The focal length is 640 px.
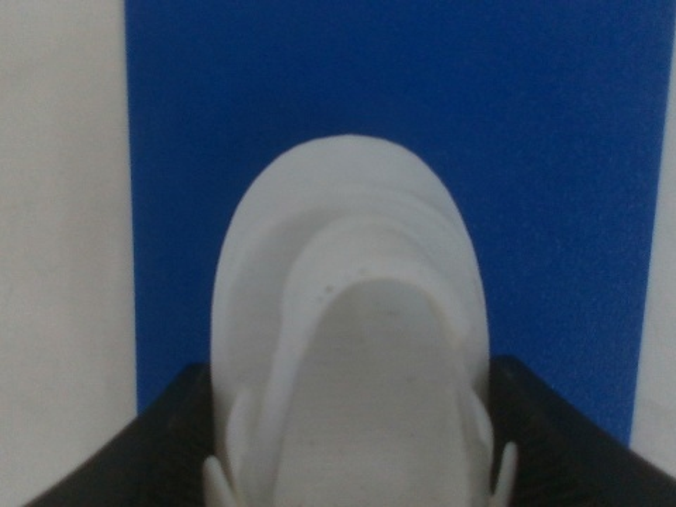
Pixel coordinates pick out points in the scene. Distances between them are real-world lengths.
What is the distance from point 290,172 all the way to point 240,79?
22mm

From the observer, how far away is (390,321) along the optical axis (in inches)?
5.05

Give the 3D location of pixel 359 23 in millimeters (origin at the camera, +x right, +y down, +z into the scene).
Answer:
(4, -47, 131)

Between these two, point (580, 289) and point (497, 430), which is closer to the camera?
point (497, 430)

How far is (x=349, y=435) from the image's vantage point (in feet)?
0.407

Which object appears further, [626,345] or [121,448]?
[626,345]

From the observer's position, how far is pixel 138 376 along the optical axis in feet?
0.479

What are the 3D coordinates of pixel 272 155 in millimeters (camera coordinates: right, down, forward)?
(-14, -21, 137)

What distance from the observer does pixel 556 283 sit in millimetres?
137

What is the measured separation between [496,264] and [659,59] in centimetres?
5.1

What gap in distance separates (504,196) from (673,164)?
3.4 centimetres

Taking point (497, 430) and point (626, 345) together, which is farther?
point (626, 345)

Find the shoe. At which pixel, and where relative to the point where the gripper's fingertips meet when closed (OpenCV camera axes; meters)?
[355, 282], offset (0.001, -0.023, 0.008)

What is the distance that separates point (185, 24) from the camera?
0.431 feet

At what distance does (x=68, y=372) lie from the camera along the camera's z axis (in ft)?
0.479

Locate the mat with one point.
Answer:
(552, 168)

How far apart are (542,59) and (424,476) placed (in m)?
0.086

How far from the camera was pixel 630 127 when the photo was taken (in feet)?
0.429

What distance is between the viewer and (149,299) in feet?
0.469
